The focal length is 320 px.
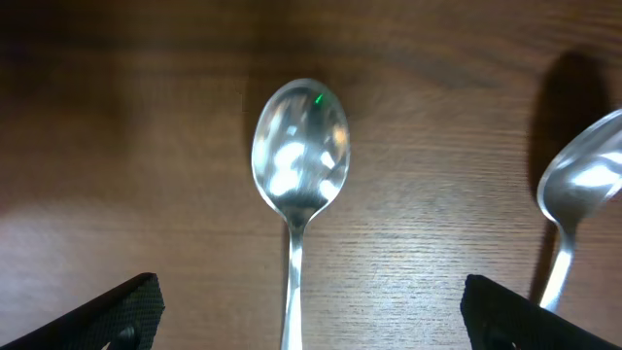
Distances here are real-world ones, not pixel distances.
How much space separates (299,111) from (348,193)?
0.169 ft

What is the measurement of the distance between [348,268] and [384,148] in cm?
6.4

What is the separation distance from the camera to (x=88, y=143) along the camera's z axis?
0.448 ft

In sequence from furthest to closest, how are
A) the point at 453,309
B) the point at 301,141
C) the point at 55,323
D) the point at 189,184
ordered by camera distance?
the point at 453,309 > the point at 189,184 > the point at 301,141 > the point at 55,323

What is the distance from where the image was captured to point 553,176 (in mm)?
143

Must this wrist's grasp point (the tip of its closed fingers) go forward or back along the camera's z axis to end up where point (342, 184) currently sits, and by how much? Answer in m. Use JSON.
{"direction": "forward", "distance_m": 0.044}

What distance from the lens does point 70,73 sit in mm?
128

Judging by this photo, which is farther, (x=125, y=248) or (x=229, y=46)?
(x=125, y=248)

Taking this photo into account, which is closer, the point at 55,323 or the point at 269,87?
the point at 55,323

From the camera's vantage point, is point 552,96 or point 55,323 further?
point 552,96

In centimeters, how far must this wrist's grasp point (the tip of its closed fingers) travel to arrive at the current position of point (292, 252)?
6.2

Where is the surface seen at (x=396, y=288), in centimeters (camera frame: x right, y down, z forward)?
(4.7, 6.1, 16.7)

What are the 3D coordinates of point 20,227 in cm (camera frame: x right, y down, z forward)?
(-13.4, 2.5, 14.6)

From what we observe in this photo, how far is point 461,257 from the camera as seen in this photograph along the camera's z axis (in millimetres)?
163

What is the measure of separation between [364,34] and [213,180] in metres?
0.092

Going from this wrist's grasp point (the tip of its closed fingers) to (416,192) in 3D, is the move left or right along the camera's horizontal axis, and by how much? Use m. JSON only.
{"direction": "right", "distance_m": 0.052}

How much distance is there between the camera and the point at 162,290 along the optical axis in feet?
0.523

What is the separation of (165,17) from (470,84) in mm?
131

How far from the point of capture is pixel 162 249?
15.3cm

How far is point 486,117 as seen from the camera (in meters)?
0.143

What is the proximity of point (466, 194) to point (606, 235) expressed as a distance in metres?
0.084

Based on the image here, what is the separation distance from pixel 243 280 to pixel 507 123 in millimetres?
148

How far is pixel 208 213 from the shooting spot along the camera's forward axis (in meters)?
0.149

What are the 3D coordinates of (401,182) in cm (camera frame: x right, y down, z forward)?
(4.4, 0.4, 15.0)

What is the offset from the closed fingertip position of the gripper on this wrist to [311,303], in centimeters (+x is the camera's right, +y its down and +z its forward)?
(0.2, 3.4, 7.2)

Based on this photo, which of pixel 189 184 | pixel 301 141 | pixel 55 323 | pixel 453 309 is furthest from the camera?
pixel 453 309

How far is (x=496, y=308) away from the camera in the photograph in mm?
77
